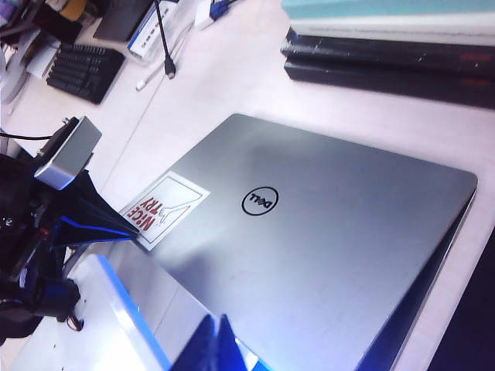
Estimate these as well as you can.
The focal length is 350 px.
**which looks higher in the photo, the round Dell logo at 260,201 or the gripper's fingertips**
The round Dell logo at 260,201

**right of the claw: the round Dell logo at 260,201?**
Yes

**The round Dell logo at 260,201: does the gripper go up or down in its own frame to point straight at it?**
Down

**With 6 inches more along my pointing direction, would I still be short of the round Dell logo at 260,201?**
Yes

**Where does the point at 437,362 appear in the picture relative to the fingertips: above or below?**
Below

